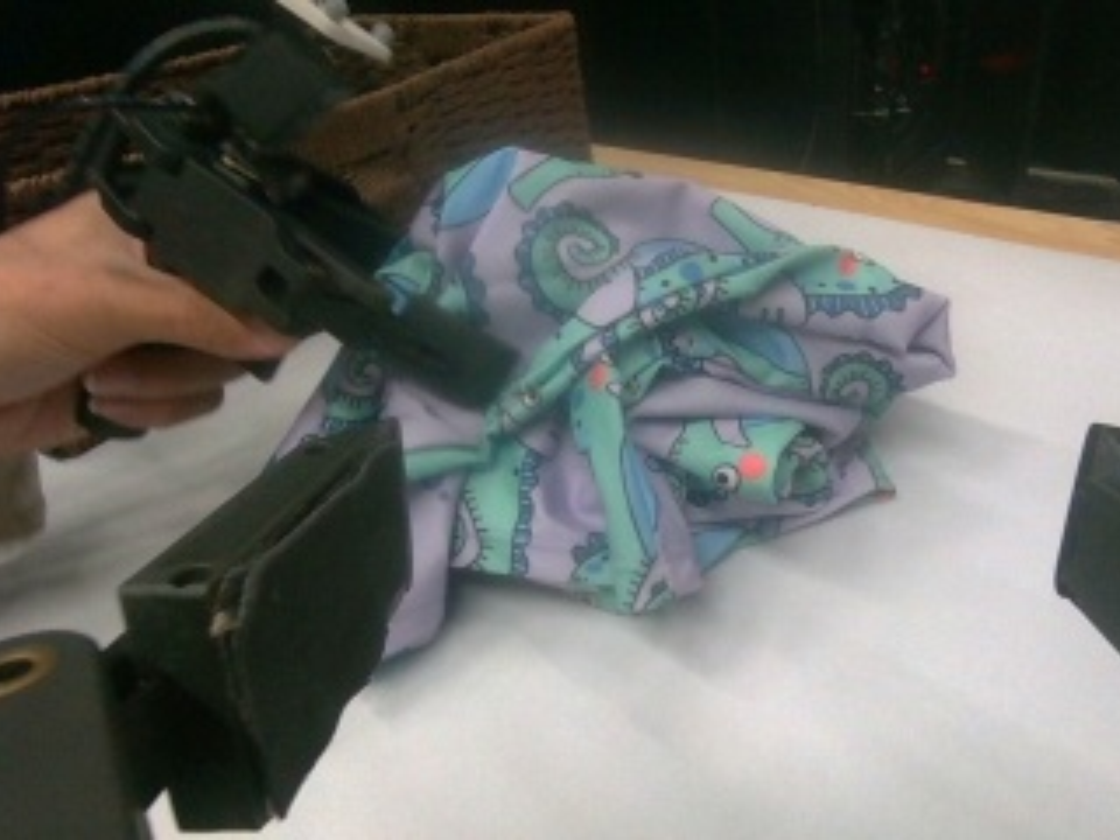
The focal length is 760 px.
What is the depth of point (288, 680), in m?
0.07
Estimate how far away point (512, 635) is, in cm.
24.3
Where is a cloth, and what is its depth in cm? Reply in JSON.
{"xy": [722, 341], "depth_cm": 24.8}
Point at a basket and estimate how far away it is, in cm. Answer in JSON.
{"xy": [481, 92], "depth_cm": 46.0}
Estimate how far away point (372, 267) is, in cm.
27.3
